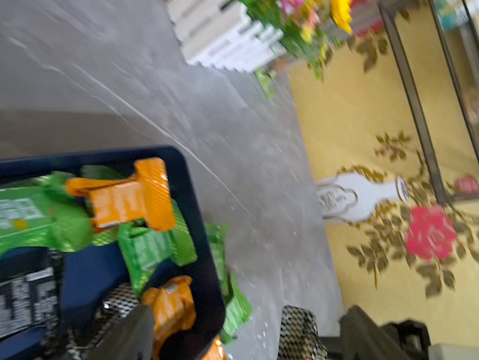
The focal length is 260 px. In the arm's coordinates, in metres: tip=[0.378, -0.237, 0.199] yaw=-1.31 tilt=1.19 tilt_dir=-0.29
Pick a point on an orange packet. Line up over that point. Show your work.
Orange packet: at (171, 300)
Going straight down, the gripper lands at: (52, 312)
Offset right in the picture ≈ 0.105 m
Offset up in the picture ≈ 0.009 m
Picture right, in the arm's axes = (cos(yaw), sin(yaw)) = (cos(-1.31), sin(-1.31)) = (0.258, -0.966)
Picture up, in the arm's axes = (-sin(yaw), cos(yaw)) = (0.966, 0.258)
Move = offset right × picture right + offset up × picture up = 0.105 × (0.258, -0.966) + 0.009 × (0.966, 0.258) = (0.036, -0.099) m
Target = tip + move = (0.378, -0.237) + (0.036, -0.099) = (0.414, -0.336) m
Distance to move = √(0.036² + (-0.099)²) = 0.105 m
Lined up to begin with (within 0.02 m)? 0.105 ≥ 0.02, so no
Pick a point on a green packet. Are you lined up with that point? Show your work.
Green packet: at (239, 309)
Going straight down, the gripper lands at: (52, 312)
Offset right in the picture ≈ 0.225 m
Offset up in the picture ≈ -0.001 m
Picture right, in the arm's axes = (cos(yaw), sin(yaw)) = (cos(-1.31), sin(-1.31)) = (0.258, -0.966)
Picture up, in the arm's axes = (-sin(yaw), cos(yaw)) = (0.966, 0.258)
Move = offset right × picture right + offset up × picture up = 0.225 × (0.258, -0.966) + (-0.001) × (0.966, 0.258) = (0.057, -0.218) m
Target = tip + move = (0.378, -0.237) + (0.057, -0.218) = (0.435, -0.455) m
Distance to move = √(0.057² + (-0.218)²) = 0.225 m
Lined up (within 0.02 m)? 0.225 ≥ 0.02, so no
